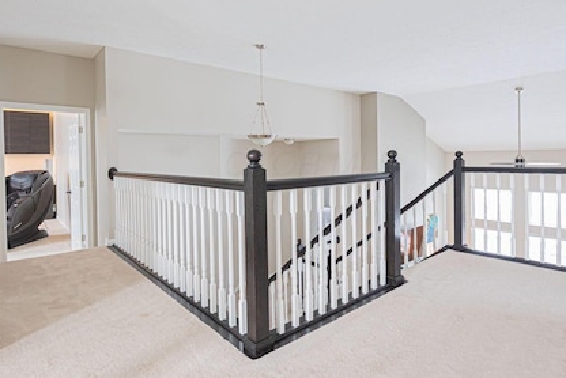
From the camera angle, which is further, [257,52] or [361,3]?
[257,52]

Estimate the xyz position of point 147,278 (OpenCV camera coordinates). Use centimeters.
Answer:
(-117, 77, 329)

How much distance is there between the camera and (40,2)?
10.1ft

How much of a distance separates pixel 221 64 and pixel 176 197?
279cm

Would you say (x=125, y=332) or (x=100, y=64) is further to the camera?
(x=100, y=64)

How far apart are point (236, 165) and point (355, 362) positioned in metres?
5.18

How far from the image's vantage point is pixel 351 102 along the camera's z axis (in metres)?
6.87

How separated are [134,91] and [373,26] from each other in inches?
117

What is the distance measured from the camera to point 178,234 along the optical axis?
2.89 meters

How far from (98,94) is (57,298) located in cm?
275

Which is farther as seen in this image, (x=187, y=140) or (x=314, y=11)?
(x=187, y=140)

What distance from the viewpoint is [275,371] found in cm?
180

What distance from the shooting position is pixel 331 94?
6547 millimetres

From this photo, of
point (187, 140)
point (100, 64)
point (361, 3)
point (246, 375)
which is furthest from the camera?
point (187, 140)

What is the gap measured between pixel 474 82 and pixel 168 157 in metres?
5.15

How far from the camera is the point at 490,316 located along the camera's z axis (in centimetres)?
223

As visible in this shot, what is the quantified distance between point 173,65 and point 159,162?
1591 millimetres

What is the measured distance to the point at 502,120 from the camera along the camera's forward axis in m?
6.85

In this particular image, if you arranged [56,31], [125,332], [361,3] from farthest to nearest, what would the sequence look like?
[56,31] > [361,3] > [125,332]

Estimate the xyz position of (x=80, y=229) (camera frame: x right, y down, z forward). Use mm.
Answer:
(-2667, 504, 4996)

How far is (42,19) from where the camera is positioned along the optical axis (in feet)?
11.3

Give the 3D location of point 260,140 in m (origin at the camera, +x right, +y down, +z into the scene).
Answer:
(-0.26, -0.62, 4.40)

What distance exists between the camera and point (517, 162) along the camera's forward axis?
433 cm
